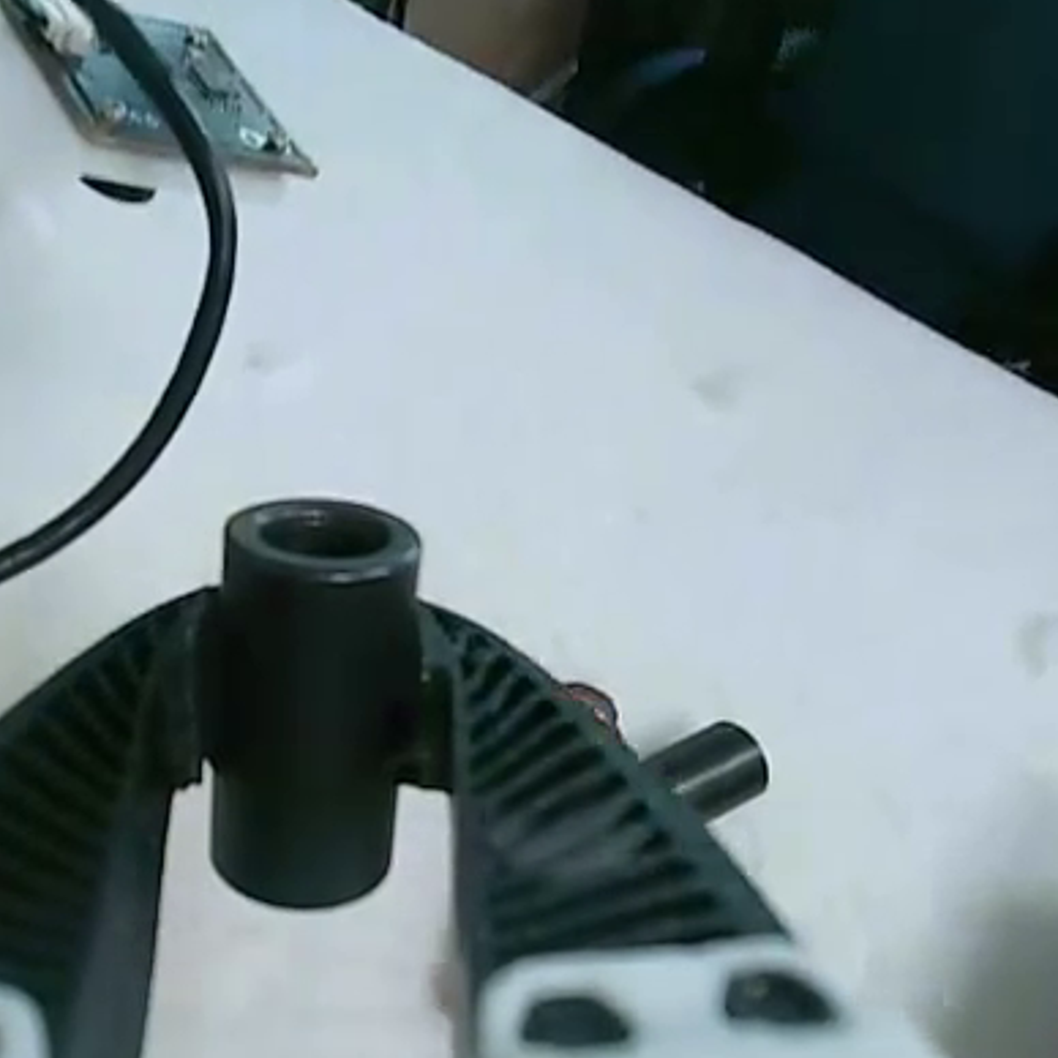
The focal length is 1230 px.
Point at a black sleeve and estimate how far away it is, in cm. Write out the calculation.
Pixel: (312, 699)
Edges: (314, 500), (314, 909)
Apparent size = 909 - 500 = 409 px
Actual size ≈ 4.2 cm
Distance from the camera = focal length * actual size / apparent size = 1230 * 4.2 / 409 = 12.6 cm
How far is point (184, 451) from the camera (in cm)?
32.4
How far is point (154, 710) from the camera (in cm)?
11.2
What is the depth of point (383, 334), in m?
0.388
